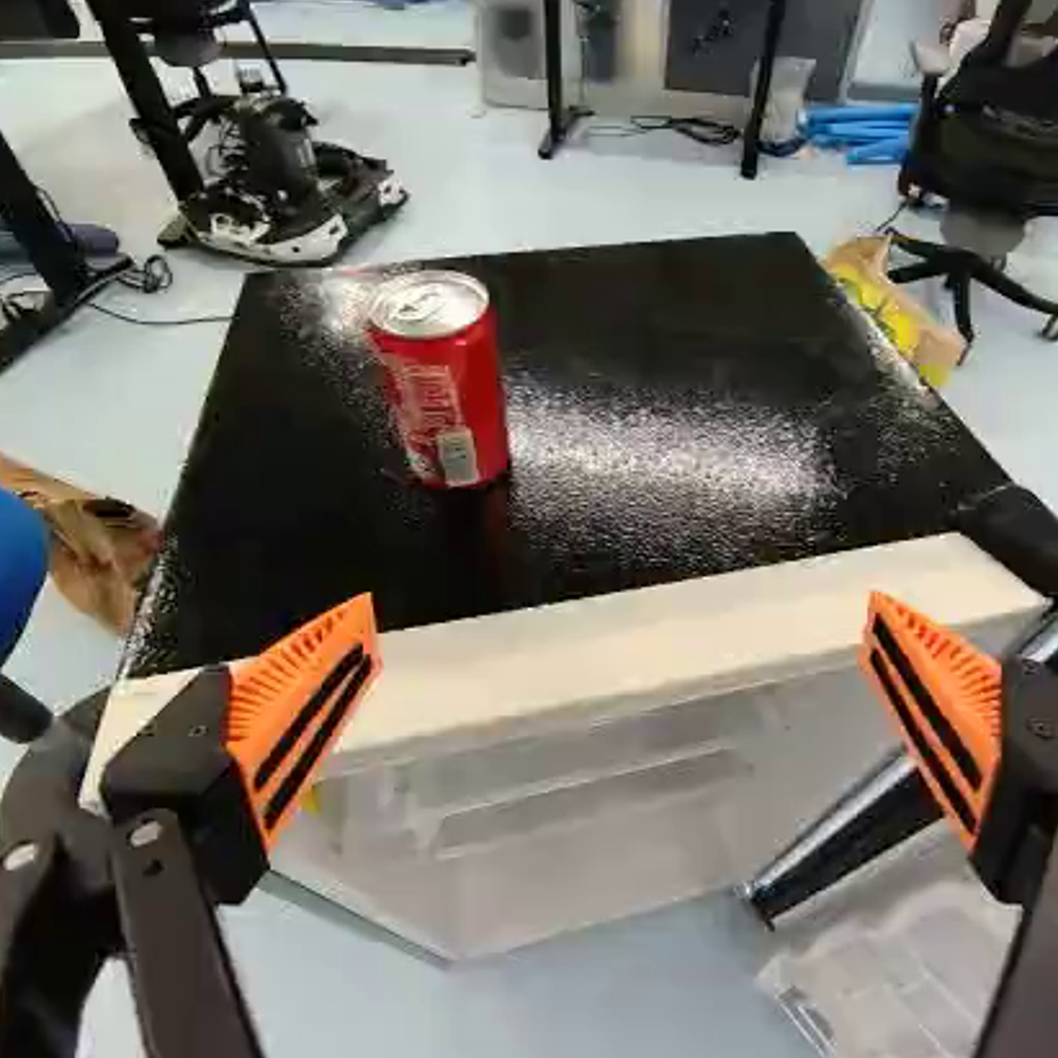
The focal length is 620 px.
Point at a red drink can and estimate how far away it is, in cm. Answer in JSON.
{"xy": [438, 382], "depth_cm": 28.3}
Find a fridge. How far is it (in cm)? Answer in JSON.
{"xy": [670, 384], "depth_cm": 40.8}
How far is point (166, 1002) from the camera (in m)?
0.08
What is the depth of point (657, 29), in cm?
262.1
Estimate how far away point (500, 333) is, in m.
0.44
